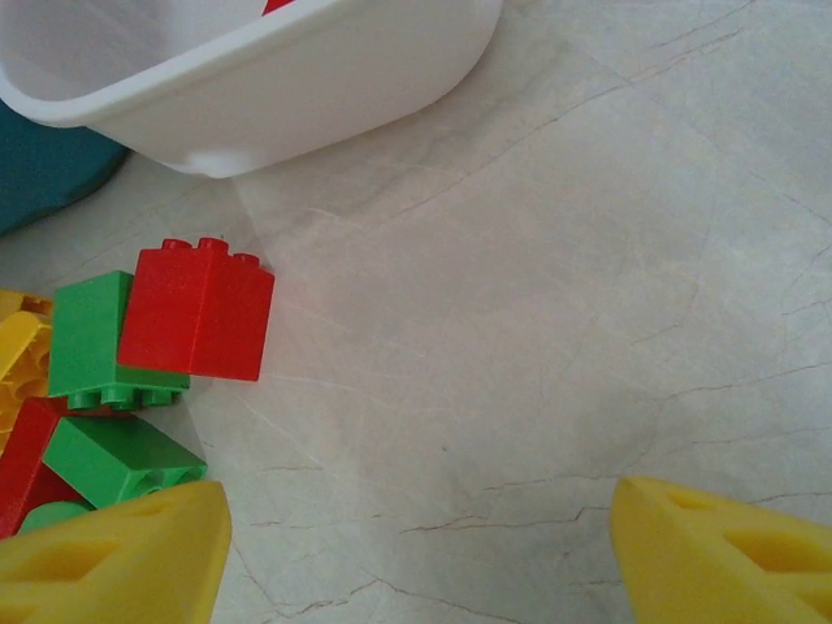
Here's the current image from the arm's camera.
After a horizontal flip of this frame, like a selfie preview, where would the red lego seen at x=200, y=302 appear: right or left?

right

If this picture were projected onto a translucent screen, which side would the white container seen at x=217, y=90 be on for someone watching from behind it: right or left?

right

